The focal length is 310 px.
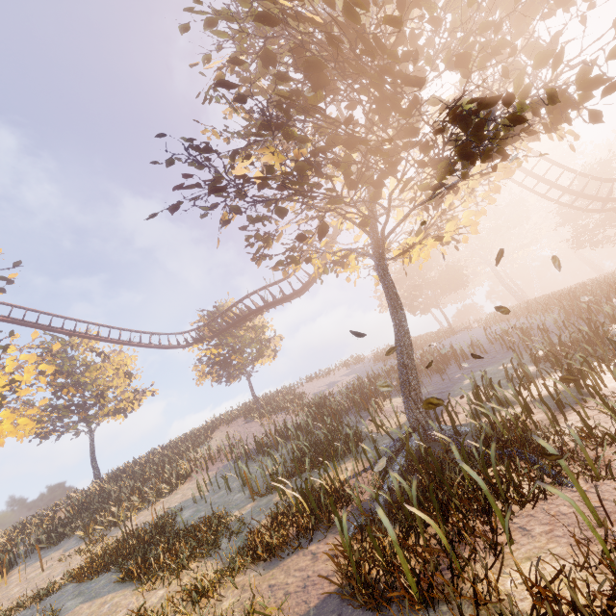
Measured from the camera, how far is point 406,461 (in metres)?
7.29

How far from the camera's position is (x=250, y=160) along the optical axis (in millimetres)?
7508

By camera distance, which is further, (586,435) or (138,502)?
(138,502)

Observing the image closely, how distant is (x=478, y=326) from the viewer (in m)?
31.7

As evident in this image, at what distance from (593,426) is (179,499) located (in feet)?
52.0

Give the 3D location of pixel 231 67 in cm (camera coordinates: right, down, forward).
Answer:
(-248, -780, 1000)

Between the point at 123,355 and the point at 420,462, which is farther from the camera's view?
the point at 123,355

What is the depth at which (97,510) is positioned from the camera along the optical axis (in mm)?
17734

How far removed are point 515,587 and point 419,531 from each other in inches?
58.7

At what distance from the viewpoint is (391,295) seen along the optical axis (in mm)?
9172

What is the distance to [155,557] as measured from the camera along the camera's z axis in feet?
27.5

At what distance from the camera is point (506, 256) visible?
174ft

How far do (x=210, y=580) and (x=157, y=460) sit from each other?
2138 cm

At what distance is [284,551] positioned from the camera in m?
6.17

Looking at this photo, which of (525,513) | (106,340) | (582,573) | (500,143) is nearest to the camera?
(582,573)

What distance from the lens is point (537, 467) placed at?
4.73 meters

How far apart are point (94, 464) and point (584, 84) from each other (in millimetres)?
36137

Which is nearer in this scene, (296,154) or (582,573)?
(582,573)

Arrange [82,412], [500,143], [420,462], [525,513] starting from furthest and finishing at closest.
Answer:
[82,412] > [500,143] > [420,462] > [525,513]

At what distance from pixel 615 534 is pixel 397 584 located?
2.62m

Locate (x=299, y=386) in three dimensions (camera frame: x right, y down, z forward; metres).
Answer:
(-1.10, 10.58, 41.53)

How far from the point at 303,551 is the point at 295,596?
118 centimetres

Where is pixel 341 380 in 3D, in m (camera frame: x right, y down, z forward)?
(3.52, 7.71, 32.69)
